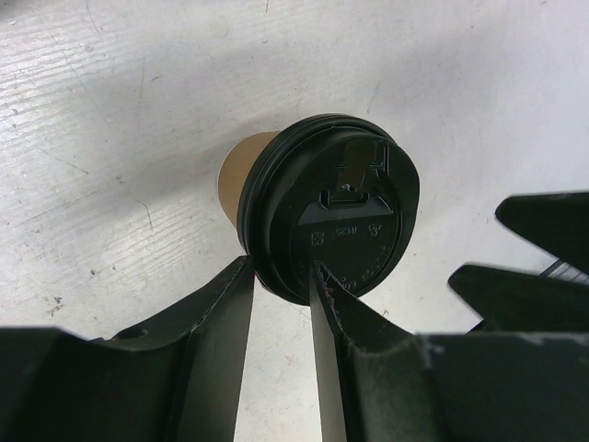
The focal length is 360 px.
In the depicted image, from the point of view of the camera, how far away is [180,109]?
0.21 m

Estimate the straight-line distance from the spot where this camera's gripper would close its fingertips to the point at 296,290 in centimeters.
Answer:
1.5

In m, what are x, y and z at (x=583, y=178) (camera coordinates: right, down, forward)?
(0.356, -0.058, 0.439)

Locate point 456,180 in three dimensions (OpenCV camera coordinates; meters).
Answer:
(0.152, -0.042, 0.333)

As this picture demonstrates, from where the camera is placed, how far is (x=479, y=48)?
299 mm

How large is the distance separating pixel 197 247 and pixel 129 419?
0.19 metres

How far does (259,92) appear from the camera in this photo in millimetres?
224

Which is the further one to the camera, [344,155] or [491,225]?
[491,225]

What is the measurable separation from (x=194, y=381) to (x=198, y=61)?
18.7 centimetres

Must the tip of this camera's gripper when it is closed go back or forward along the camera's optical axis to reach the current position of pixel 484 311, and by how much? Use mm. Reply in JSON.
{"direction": "back", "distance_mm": 19}

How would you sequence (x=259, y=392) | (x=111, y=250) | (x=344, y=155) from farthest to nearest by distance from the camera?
1. (x=259, y=392)
2. (x=111, y=250)
3. (x=344, y=155)

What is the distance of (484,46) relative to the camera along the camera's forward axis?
0.30 metres

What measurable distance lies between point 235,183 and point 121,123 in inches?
2.69

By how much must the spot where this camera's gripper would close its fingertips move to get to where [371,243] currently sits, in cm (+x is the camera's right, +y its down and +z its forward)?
(4.1, -0.9, 1.7)

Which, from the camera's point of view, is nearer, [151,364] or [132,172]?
[151,364]

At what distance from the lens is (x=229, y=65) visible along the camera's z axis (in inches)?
8.32

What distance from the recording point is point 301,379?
1.034 feet

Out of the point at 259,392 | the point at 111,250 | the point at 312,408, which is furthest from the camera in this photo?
the point at 312,408

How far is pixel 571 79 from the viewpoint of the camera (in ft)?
1.21

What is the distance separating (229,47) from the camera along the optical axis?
0.21m

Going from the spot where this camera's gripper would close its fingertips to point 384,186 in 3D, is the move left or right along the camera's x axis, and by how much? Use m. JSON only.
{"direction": "right", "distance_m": 0.045}

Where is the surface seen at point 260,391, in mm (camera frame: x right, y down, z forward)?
(-26, 137, 297)

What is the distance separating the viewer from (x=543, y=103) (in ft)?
1.18

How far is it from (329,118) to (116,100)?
0.12m

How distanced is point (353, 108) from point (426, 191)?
0.11 meters

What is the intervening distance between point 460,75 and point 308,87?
5.74 inches

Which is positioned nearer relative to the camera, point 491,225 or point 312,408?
point 312,408
